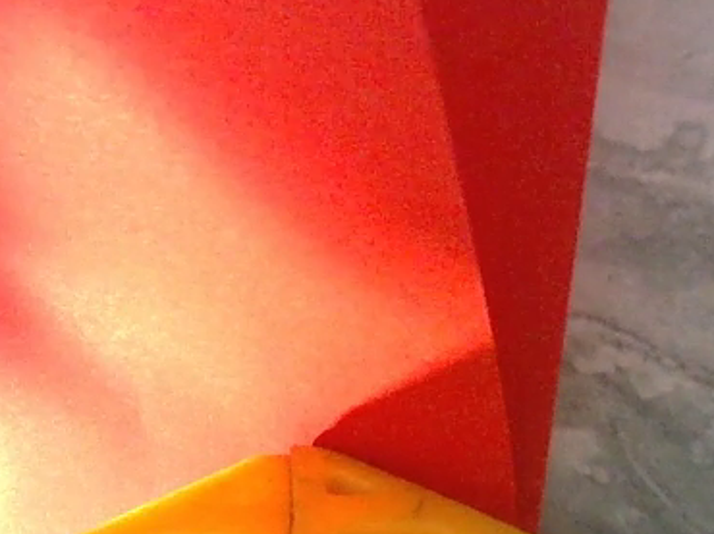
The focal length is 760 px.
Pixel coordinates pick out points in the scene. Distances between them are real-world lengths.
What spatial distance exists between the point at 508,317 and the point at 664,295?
0.048 feet

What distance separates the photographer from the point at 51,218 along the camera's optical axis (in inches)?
4.26

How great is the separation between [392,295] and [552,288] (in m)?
0.02

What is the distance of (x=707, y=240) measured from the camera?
68 millimetres

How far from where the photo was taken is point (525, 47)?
0.230 ft

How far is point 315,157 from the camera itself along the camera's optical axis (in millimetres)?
83

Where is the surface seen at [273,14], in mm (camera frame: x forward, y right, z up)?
(80, -9, 28)

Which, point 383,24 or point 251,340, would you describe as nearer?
point 383,24

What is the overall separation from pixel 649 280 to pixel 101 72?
69 millimetres

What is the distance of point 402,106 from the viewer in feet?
0.25

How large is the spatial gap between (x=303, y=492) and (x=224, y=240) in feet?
0.10

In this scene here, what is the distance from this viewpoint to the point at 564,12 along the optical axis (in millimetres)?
68

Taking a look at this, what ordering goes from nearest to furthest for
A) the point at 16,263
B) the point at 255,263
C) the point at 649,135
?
the point at 649,135 < the point at 255,263 < the point at 16,263

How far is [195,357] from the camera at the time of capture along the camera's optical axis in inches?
3.96

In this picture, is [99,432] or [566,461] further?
[99,432]

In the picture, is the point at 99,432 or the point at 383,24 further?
the point at 99,432

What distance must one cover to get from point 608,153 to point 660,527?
0.04 metres

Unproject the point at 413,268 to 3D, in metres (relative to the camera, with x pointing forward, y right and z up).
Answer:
(0.081, 0.006, 0.000)

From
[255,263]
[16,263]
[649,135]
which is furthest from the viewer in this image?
[16,263]

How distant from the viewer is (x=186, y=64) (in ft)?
0.29

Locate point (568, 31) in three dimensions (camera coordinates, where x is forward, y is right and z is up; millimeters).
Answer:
(68, 19, 21)

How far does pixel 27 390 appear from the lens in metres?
0.12
